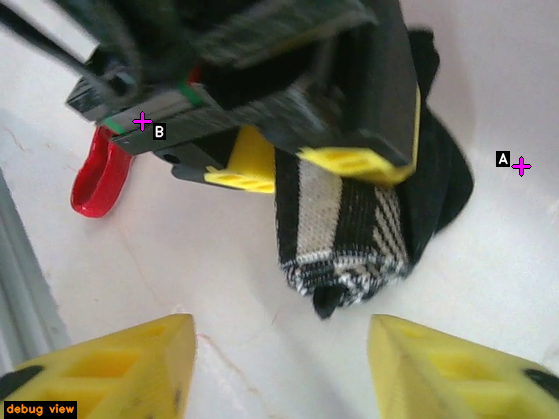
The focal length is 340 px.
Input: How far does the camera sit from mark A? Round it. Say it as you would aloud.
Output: Fifteen centimetres
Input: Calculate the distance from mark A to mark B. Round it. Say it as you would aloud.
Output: Fifteen centimetres
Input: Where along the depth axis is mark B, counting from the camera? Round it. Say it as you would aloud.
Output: Nine centimetres
